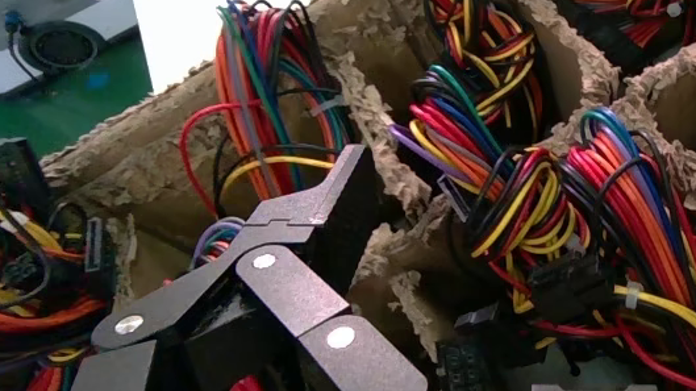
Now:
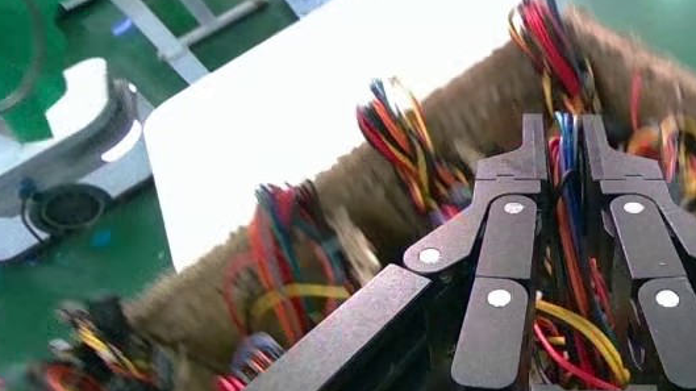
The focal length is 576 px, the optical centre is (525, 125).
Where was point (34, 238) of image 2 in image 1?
[27, 75]
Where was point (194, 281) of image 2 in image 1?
[141, 131]
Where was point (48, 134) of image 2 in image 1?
out of view
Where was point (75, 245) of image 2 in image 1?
[70, 85]
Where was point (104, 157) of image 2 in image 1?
out of view
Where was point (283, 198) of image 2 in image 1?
[259, 22]
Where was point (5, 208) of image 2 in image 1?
out of view
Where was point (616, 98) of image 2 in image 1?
out of view
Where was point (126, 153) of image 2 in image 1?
out of view
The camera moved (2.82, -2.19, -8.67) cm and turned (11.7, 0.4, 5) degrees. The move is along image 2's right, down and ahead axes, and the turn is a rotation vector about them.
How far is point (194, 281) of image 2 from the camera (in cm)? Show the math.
In image 1: (141, 131)
Lens distortion: small
Without the rotation = (141, 131) rotated by (-11.7, -0.4, -5) degrees = (131, 286)
Parallax in x = 131 − 194 = -63 px
Pixels from centre = 131 − 525 = -394 px
Depth = (focal length × move right − pixels from centre × move ahead) ÷ parallax = (576 × 2.82 − (-394) × (-8.67)) ÷ (-63) = (1624.32 − 3415.98) ÷ (-63) = -1791.66 ÷ (-63) = 28.4 cm
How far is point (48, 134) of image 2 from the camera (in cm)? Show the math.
In image 1: out of view, so can't triangulate
Depth ≈ 128.6 cm
